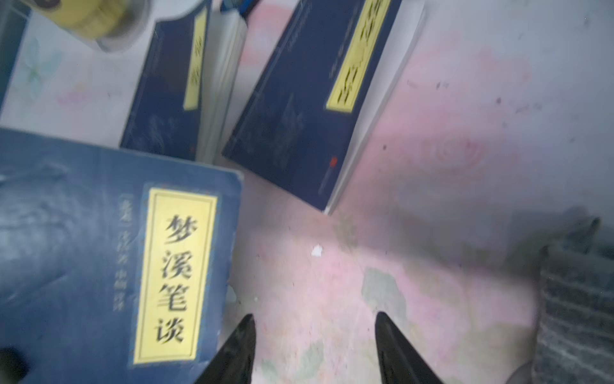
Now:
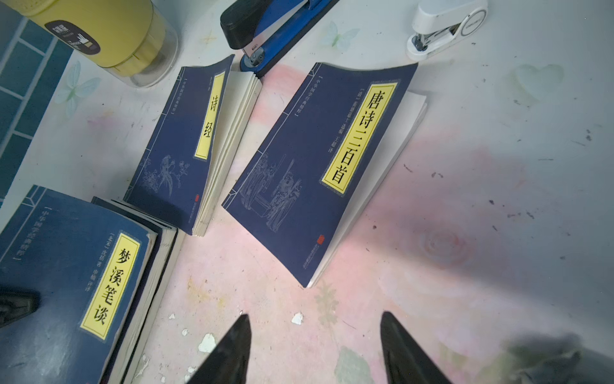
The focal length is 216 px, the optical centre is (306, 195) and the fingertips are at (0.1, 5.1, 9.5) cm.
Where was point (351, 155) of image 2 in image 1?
[354, 72]
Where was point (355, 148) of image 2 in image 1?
[358, 64]
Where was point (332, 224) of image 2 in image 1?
[342, 146]
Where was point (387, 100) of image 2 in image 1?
[386, 6]
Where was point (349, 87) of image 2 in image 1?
[343, 7]
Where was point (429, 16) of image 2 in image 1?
out of view
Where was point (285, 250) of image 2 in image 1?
[297, 183]
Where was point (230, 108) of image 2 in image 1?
[216, 50]
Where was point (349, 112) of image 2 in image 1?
[346, 31]
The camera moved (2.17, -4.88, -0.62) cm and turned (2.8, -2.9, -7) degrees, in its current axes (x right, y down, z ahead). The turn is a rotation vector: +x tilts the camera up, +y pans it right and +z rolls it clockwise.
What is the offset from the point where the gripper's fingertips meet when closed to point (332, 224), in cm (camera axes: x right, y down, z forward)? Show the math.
Match in image 1: (342, 146)
Lens distortion: small, but non-square pixels can throw off triangulation
Depth ~ 18.8 cm
Right of the camera = (x - centre x) * depth / focal length = (332 - 306) * 18.8 / 216 = 2.3 cm
Down from the camera = (y - centre y) * depth / focal length = (224 - 195) * 18.8 / 216 = 2.5 cm
Offset = (right, down, depth) - fingertips = (2.3, 2.5, 18.8) - (0.1, 5.1, 9.5) = (2.2, -2.6, 9.3) cm
Is that point where the fingertips would close? no
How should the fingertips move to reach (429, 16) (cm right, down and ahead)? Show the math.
Match in image 1: out of view, so can't triangulate
Depth ~ 18.4 cm
Right of the camera ~ 10.5 cm
Down from the camera ~ -14.3 cm
Offset = (right, down, depth) - fingertips = (10.5, -14.3, 18.4) - (0.1, 5.1, 9.5) = (10.4, -19.4, 8.9) cm
Is that point where the fingertips would close? no
